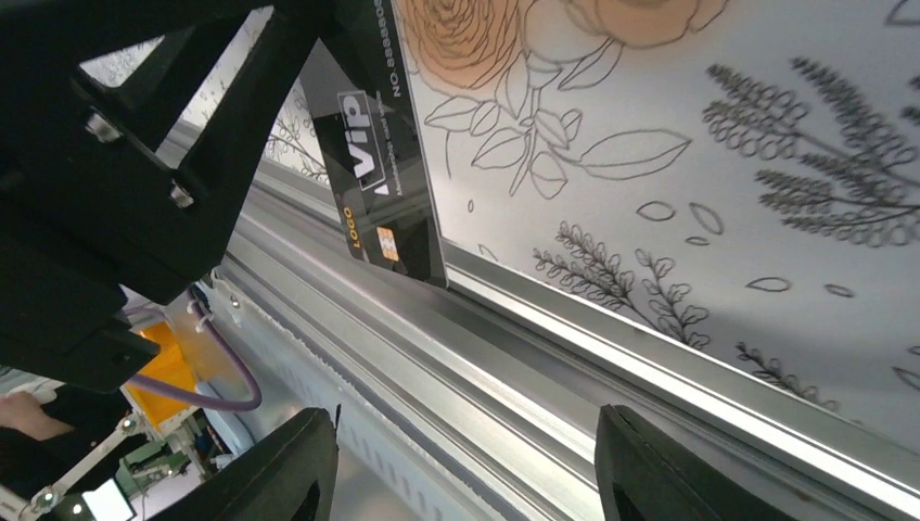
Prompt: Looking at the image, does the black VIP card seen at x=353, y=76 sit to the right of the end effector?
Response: No

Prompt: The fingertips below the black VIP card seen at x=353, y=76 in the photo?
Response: Yes.

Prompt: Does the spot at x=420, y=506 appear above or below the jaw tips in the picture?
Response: The spot at x=420, y=506 appears below the jaw tips in the picture.

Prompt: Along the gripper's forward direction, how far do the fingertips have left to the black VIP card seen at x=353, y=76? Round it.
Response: About 7 centimeters, forward only.

